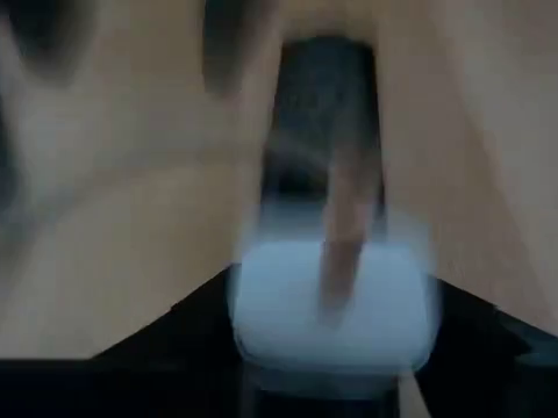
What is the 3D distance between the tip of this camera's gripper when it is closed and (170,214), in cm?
6.6

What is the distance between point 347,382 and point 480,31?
0.190 meters

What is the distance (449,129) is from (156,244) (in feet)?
0.418

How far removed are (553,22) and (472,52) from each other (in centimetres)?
4.9

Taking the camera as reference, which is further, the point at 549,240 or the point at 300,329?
the point at 549,240

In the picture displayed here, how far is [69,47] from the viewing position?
18.9 centimetres

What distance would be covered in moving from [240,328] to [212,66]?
14.6cm

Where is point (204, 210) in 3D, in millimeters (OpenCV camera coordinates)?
(-29, 1, 144)

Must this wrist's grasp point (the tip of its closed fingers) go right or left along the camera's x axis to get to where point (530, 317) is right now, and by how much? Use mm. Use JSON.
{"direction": "right", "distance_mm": 72}

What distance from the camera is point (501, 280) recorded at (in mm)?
128

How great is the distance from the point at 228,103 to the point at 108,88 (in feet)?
0.189

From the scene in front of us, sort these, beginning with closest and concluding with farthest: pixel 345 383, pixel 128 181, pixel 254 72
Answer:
pixel 345 383
pixel 128 181
pixel 254 72

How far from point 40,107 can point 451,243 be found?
18.4 cm

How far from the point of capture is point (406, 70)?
174 mm

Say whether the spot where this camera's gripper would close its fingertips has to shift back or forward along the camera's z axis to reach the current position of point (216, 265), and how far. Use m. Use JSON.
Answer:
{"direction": "forward", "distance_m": 0.025}

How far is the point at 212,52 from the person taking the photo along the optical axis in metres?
0.183

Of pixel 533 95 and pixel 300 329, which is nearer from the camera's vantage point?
pixel 300 329

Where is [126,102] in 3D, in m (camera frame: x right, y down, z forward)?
(-0.069, -0.048, 0.171)

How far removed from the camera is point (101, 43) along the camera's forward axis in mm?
189

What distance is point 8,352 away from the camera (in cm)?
12.3

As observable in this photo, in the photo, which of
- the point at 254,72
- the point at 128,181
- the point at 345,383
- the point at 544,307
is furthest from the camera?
the point at 254,72

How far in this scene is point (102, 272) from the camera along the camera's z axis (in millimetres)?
135

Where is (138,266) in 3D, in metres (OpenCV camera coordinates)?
(-0.050, 0.021, 0.135)

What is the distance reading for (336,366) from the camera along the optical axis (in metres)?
0.062

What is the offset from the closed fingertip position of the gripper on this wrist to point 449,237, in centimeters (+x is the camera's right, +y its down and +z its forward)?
(5.1, -1.0, 2.6)

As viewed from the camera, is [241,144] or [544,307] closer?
[544,307]

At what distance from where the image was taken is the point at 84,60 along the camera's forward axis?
0.184m
